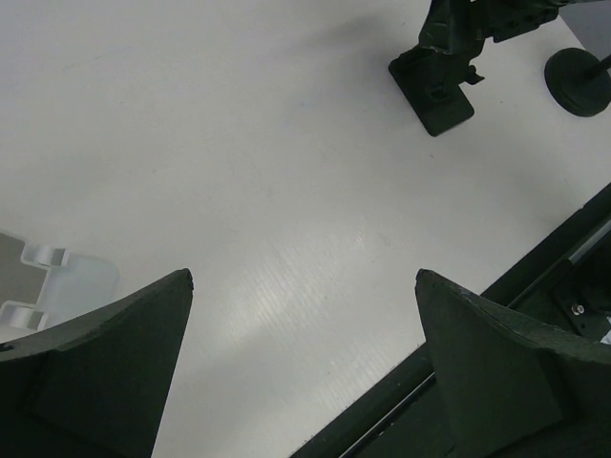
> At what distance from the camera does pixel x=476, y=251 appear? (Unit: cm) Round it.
45 cm
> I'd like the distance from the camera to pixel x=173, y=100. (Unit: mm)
400 mm
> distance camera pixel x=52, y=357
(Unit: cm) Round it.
7 cm
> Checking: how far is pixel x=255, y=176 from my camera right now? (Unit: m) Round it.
0.40 m
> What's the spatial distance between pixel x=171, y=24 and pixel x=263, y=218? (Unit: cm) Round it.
25 cm
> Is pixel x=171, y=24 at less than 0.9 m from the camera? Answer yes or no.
yes
